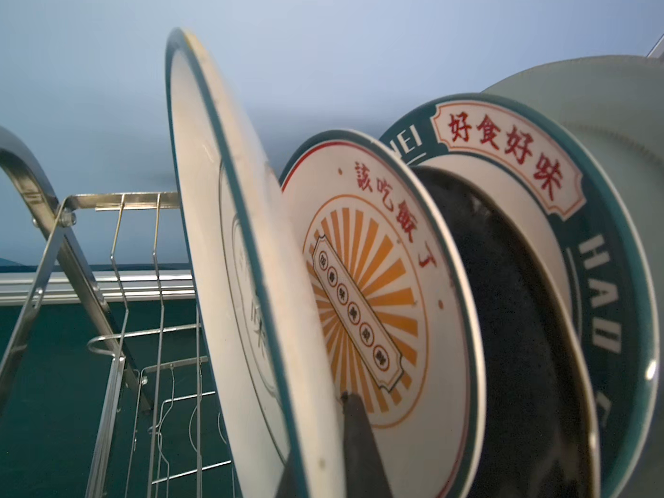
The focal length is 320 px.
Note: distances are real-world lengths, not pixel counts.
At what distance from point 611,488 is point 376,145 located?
123mm

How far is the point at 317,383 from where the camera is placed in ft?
0.211

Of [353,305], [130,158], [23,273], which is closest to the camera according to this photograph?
[353,305]

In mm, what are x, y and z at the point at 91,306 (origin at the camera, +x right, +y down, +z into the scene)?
(-192, 42, 250)

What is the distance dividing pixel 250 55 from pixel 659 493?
392 millimetres

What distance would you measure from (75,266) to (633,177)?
1.075 feet

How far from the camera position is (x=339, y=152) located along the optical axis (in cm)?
14.9

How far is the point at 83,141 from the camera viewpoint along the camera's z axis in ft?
1.125

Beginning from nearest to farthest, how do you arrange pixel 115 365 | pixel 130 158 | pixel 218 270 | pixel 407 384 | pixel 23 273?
pixel 407 384 < pixel 218 270 < pixel 115 365 < pixel 130 158 < pixel 23 273

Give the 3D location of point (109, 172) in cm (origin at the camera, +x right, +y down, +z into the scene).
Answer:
(-27.2, -8.8, 37.6)

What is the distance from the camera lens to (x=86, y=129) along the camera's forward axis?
33.5 cm

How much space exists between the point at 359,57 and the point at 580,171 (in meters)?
0.298

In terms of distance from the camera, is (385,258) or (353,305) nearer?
(385,258)

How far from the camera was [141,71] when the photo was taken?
0.307 meters

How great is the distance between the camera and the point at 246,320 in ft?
0.589

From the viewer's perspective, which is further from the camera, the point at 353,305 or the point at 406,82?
the point at 406,82

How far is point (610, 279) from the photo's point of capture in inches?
4.09

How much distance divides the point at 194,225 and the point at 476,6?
35.8 centimetres

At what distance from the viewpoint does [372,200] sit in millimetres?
136

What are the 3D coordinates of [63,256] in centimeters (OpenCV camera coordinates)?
(-18.2, 0.5, 21.0)

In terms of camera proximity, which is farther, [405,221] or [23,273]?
[23,273]

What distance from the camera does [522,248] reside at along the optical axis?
9.7 cm
